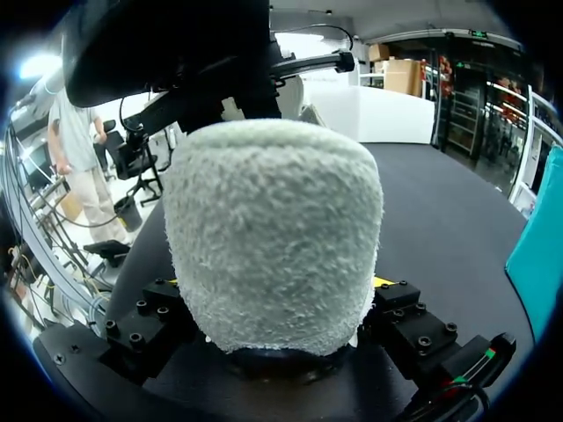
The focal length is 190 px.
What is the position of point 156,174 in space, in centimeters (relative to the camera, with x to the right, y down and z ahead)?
(-131.1, -34.1, 158.5)

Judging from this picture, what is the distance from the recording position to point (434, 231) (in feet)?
0.500

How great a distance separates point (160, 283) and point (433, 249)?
0.702ft

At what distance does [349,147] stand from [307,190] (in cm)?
1.8

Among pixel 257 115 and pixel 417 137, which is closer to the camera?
pixel 257 115

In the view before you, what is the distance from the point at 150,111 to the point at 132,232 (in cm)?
182.4

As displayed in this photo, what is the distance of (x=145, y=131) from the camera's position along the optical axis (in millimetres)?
85

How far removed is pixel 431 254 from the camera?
129mm

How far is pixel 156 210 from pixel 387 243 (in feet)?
0.946

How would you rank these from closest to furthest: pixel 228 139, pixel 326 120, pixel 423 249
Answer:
pixel 228 139 → pixel 423 249 → pixel 326 120

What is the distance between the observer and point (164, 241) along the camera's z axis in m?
0.170

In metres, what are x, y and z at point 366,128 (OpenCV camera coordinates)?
(0.201, -0.190, 0.389)

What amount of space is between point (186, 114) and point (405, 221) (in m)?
0.215

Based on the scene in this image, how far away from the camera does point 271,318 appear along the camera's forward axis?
4.7cm

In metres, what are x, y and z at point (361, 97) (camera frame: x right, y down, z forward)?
(0.178, -0.249, 0.340)

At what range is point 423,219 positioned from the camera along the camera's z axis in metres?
0.171

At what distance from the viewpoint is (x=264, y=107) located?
0.293 ft

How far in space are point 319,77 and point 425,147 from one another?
4145 millimetres

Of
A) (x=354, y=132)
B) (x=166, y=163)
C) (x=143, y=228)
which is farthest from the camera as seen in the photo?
(x=166, y=163)

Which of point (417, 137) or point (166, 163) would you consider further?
point (166, 163)

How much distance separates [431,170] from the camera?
0.923 feet

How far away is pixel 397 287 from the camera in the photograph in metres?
0.070
